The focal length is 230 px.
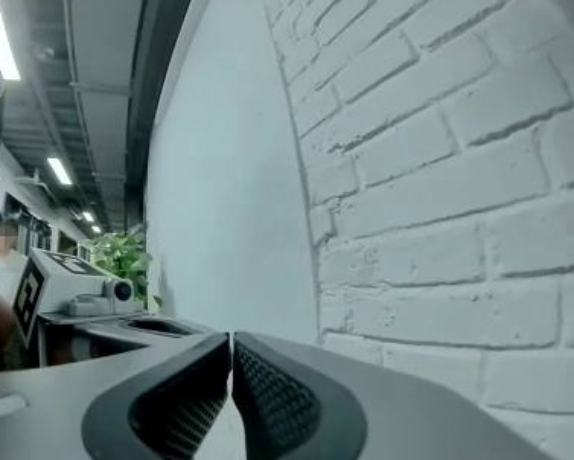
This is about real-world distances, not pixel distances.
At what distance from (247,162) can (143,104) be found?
7.063 feet

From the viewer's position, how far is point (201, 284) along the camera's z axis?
750mm

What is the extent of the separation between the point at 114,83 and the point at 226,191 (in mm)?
1823

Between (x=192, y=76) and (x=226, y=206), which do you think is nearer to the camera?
(x=226, y=206)

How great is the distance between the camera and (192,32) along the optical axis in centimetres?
97.7

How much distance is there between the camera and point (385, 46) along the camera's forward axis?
254mm

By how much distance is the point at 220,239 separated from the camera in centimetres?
64.0

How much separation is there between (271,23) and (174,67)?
1.151 m

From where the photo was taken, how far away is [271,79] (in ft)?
1.470

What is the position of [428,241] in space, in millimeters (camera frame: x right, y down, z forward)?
(153, 12, 238)

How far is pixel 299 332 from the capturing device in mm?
383

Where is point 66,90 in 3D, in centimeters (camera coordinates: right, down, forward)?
(-199.1, -133.5, 131.7)

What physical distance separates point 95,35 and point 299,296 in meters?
2.060

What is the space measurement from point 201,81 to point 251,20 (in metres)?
0.427

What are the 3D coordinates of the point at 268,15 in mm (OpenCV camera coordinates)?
(-20, -528, 445)

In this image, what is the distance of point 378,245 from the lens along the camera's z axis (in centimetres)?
28.6

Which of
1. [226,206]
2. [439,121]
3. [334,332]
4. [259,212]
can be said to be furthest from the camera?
[226,206]

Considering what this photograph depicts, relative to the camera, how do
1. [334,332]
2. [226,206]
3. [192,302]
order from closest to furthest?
[334,332] < [226,206] < [192,302]

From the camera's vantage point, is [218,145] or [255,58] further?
[218,145]

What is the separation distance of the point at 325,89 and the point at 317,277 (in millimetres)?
302

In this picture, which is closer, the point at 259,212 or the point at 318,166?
the point at 318,166

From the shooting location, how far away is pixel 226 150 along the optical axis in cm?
62.1

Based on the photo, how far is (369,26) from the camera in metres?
0.265
